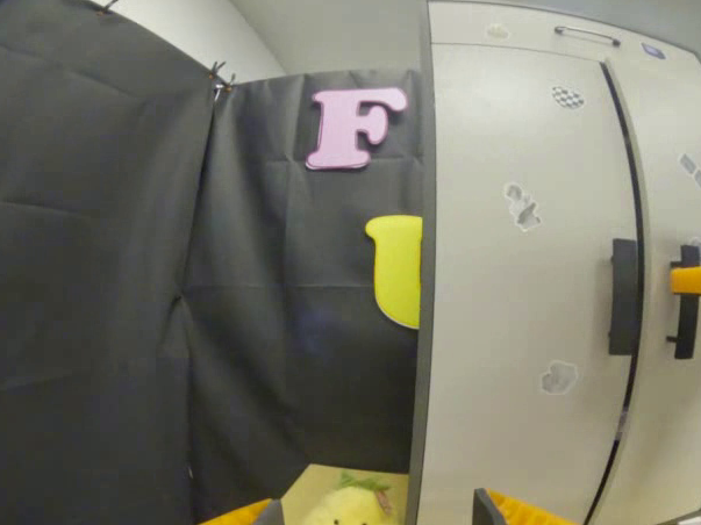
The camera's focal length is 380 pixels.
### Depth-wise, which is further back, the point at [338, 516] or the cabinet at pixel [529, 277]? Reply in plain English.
The point at [338, 516] is deeper.

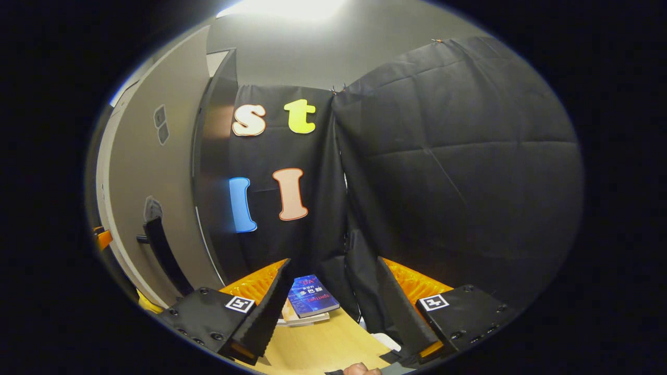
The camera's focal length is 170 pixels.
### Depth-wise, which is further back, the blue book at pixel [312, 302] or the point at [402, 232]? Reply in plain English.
The point at [402, 232] is deeper.

